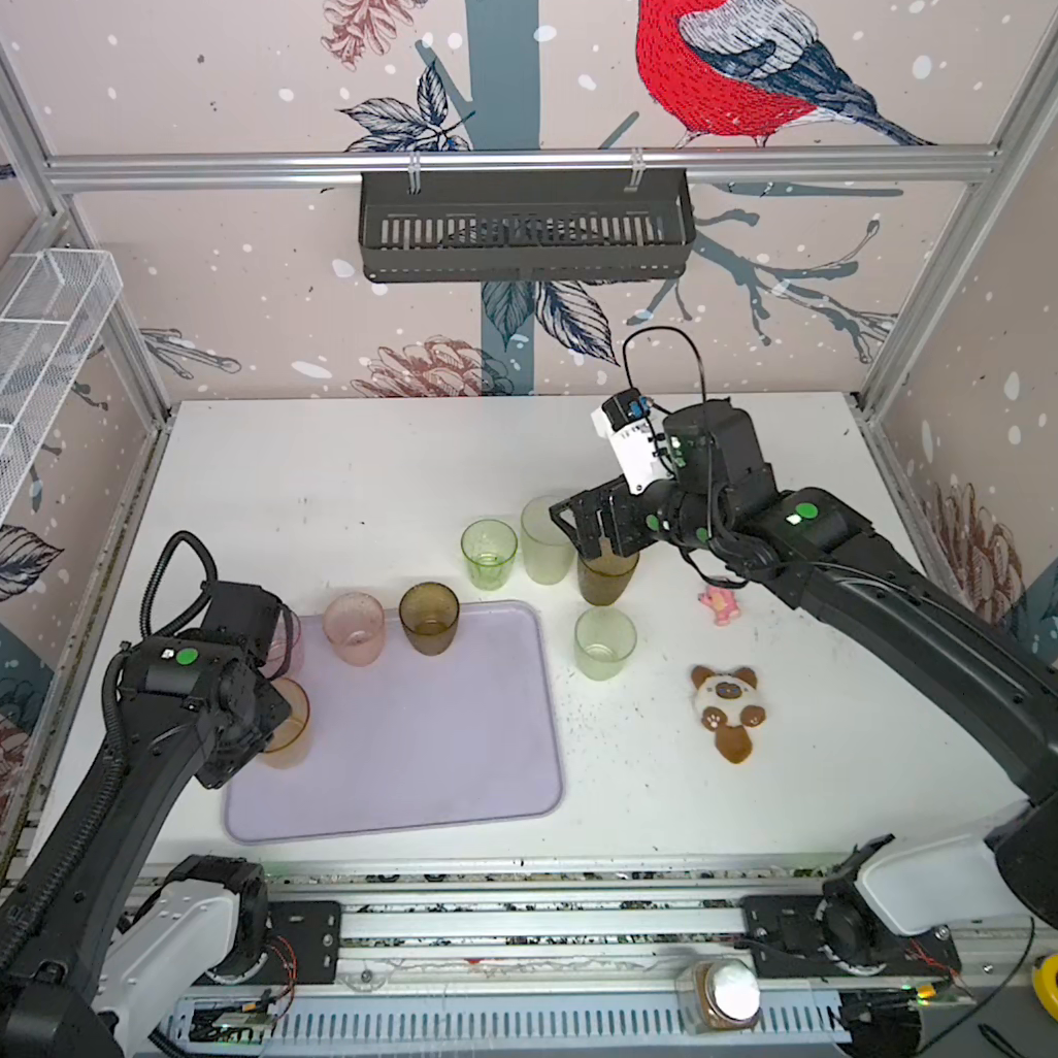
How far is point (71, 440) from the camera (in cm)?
103.8
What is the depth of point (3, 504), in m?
0.72
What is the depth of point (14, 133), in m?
0.89
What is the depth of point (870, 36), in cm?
85.5
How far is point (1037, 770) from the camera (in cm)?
42.7
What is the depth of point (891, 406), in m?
1.24
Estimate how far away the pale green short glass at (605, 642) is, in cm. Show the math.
Opposite edges: (605, 604), (605, 681)
Real span ≈ 9.4 cm
Apparent span = 681 - 604 = 77 px
Focal length ≈ 750 px
Distance from the camera = focal length · real span / apparent span = 750 · 9.4 / 77 = 91.6 cm
